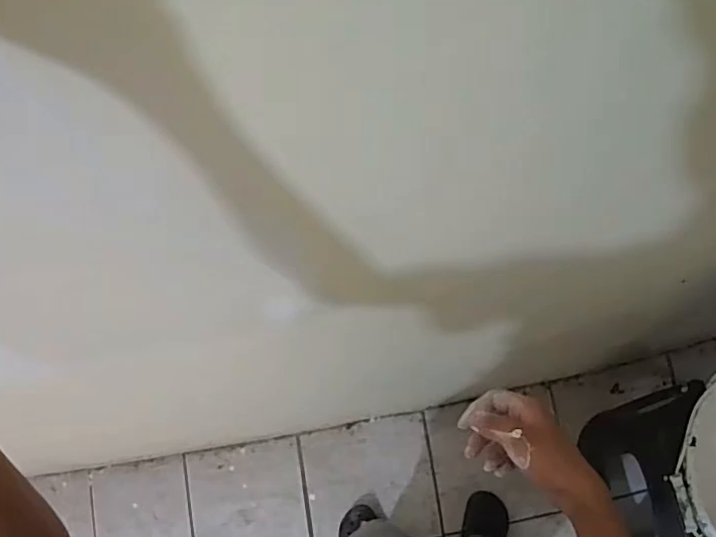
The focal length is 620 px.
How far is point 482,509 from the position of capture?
126.5 centimetres

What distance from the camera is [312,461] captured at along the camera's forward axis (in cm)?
141.6

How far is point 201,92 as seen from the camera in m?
0.327

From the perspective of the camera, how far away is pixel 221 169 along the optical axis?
394 millimetres

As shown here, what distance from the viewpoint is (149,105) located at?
32.2cm

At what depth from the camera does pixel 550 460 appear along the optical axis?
0.450 m

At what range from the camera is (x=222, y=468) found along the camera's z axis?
4.804ft
